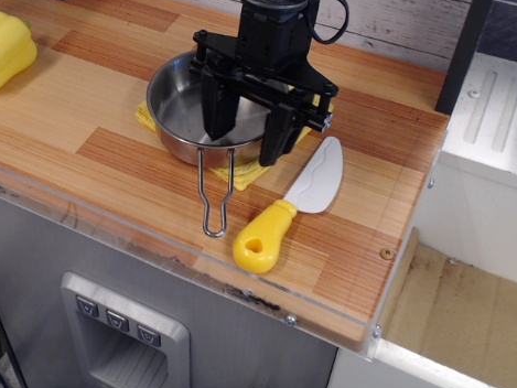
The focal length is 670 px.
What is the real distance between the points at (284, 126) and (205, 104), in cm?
6.0
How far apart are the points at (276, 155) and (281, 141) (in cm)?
1.3
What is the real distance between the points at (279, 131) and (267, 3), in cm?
8.0
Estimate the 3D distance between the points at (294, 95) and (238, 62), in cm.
4.0
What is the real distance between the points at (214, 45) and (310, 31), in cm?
6.0
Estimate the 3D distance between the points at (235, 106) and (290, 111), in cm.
6.6
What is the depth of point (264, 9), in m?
0.374
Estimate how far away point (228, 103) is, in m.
0.447
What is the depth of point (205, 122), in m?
0.447
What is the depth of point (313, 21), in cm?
41.4
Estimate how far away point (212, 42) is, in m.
0.427
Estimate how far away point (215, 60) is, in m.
0.431
